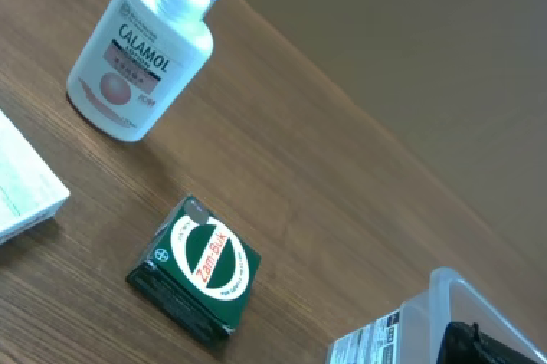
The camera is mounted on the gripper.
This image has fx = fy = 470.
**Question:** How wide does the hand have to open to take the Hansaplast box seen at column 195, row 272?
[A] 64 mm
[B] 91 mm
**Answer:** [A] 64 mm

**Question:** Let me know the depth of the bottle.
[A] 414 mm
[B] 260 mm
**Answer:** [B] 260 mm

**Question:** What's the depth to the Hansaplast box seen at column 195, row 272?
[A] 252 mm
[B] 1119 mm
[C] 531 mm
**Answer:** [A] 252 mm

